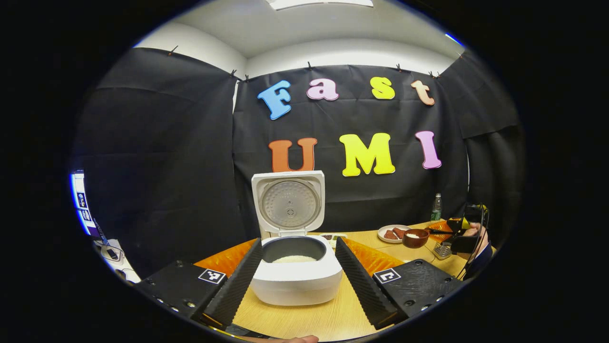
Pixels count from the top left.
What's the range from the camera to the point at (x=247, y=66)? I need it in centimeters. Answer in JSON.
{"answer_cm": 105.8}
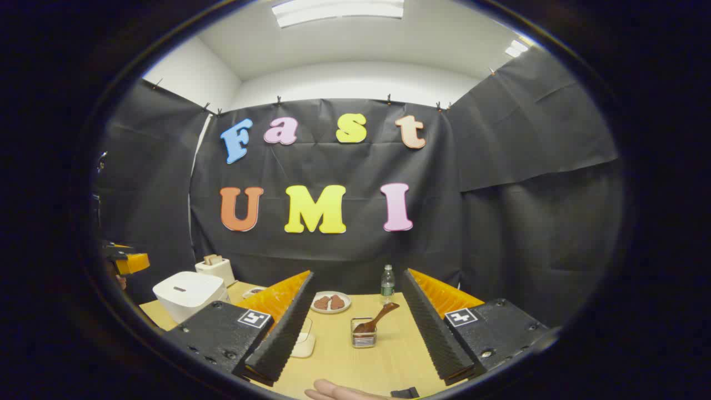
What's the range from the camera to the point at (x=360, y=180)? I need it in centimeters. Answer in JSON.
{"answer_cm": 101.7}
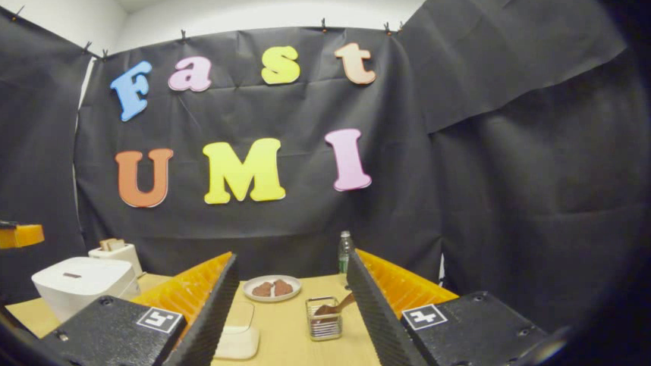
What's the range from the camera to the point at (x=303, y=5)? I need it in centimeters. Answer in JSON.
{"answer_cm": 128.6}
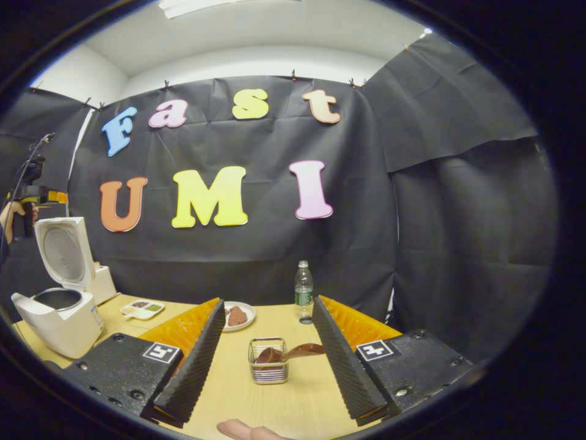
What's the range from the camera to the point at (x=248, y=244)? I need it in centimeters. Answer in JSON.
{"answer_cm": 79.7}
